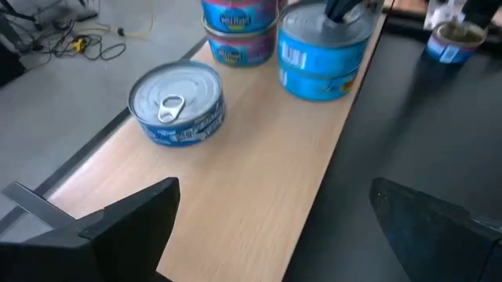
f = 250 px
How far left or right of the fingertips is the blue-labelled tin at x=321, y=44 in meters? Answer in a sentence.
Measured left/right from the fingertips, the blue-labelled tin at x=321, y=44 sits 0.05 meters to the right.
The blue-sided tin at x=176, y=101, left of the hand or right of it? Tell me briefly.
The blue-sided tin at x=176, y=101 lies to the gripper's left.
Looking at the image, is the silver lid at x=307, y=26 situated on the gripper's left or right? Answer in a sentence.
Relative to the end effector, the silver lid at x=307, y=26 falls on the right.
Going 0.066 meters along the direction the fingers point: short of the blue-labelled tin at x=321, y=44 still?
yep
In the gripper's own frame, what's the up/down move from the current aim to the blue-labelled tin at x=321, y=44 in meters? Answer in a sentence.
The tool-frame vertical offset from the gripper line to the blue-labelled tin at x=321, y=44 comes out to 0.06 meters up.
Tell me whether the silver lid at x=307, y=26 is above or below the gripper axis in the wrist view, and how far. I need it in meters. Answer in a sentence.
To bring the jaws onto the silver lid at x=307, y=26 vertically in the wrist view, the gripper should travel 0.08 meters up.
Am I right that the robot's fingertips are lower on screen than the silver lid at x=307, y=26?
Yep.
